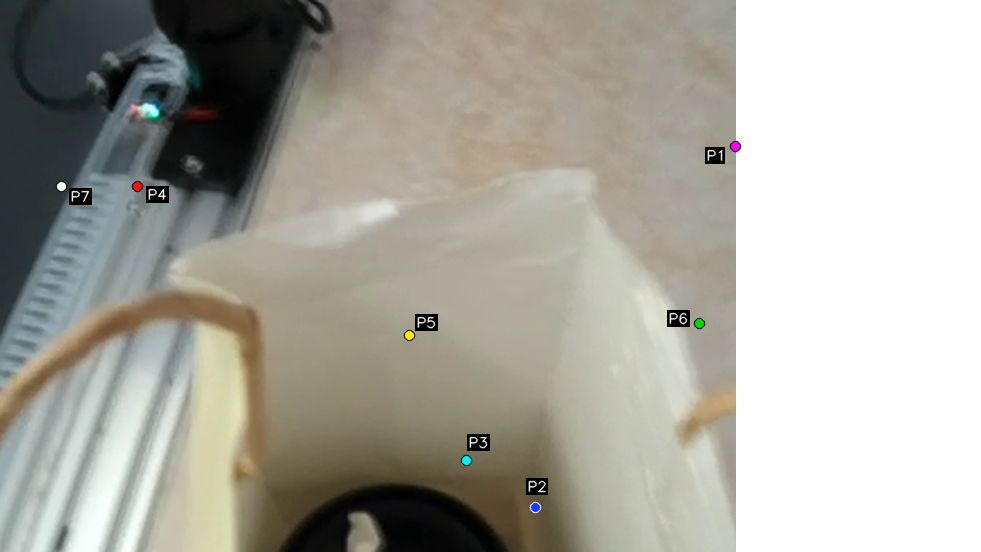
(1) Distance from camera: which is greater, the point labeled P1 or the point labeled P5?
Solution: The point labeled P1.
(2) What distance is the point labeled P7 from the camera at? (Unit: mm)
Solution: Approximately 588mm.
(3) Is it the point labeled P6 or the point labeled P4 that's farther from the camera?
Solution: The point labeled P4.
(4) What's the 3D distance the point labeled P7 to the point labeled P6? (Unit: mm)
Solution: Approximately 434mm.
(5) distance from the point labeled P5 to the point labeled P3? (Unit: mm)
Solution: Approximately 104mm.
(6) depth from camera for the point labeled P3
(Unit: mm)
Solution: Approximately 348mm.
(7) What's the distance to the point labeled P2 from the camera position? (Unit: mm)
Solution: Approximately 359mm.
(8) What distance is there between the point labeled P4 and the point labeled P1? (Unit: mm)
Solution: Approximately 415mm.
